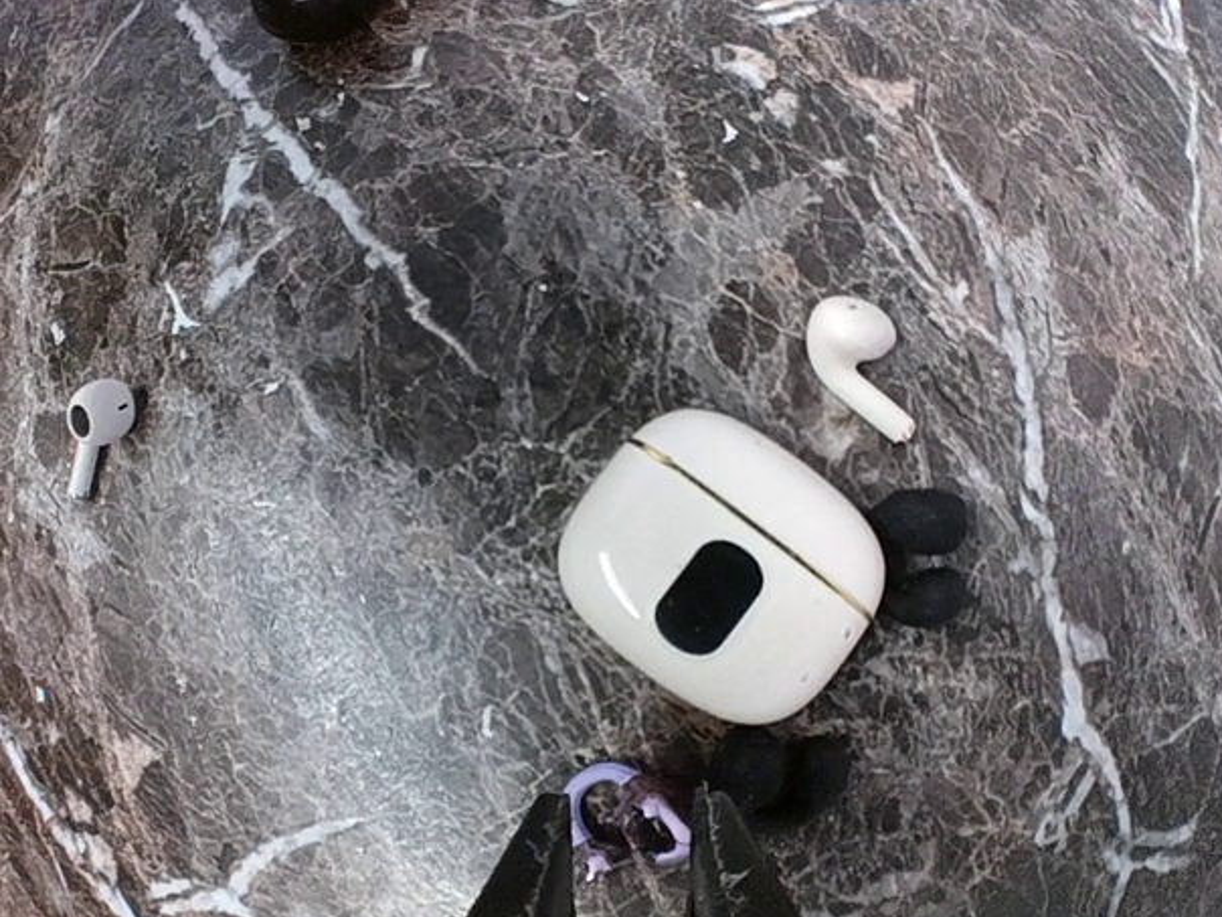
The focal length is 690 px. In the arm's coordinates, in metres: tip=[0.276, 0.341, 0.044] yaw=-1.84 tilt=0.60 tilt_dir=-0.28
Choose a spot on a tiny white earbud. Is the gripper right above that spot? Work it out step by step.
Tiny white earbud: pixel (102, 409)
Spot straight below the gripper: (631, 769)
Gap right in the picture ≈ -0.119 m
Gap up in the picture ≈ 0.071 m
Picture right, in the arm's axes = (cos(yaw), sin(yaw)) = (cos(-1.84), sin(-1.84)) = (-0.266, -0.964)
Picture up, in the arm's axes = (-sin(yaw), cos(yaw)) = (0.964, -0.266)
Move = gap right · picture right + gap up · picture up = -0.119 · (-0.266, -0.964) + 0.071 · (0.964, -0.266) = (0.100, 0.096) m
Target = tip + move = (0.276, 0.341) + (0.100, 0.096) = (0.376, 0.437) m
Distance to move = √(0.100² + 0.096²) = 0.139 m
Lined up (within 0.02 m)? 0.139 ≥ 0.02, so no
